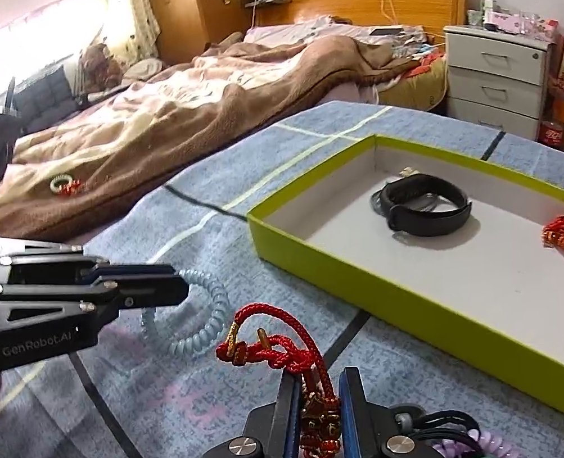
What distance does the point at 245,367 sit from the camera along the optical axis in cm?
16.2

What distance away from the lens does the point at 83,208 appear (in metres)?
0.51

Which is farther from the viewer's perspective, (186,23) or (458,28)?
(186,23)

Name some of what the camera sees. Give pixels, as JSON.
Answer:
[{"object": "red braided cord bracelet", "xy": [285, 348]}]

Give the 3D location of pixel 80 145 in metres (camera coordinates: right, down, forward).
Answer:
(-0.552, -0.252, 0.821)

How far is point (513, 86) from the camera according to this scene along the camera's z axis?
0.99 meters

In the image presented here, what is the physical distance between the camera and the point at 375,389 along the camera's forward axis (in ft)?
0.45

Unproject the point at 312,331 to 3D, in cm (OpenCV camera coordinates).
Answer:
(1.6, 5.3, 17.2)

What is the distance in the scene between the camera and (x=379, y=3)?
4.958ft

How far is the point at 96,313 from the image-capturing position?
0.13 meters

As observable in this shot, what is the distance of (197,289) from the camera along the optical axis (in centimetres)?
21.7

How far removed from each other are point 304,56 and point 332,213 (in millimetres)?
882

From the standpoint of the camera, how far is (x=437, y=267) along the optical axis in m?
0.19

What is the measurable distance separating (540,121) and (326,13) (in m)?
1.34

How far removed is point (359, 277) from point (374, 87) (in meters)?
0.95

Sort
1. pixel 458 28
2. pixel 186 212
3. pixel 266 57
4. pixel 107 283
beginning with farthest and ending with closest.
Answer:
1. pixel 266 57
2. pixel 458 28
3. pixel 186 212
4. pixel 107 283

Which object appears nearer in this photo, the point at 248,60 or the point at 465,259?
the point at 465,259

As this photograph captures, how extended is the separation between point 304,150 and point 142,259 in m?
0.19
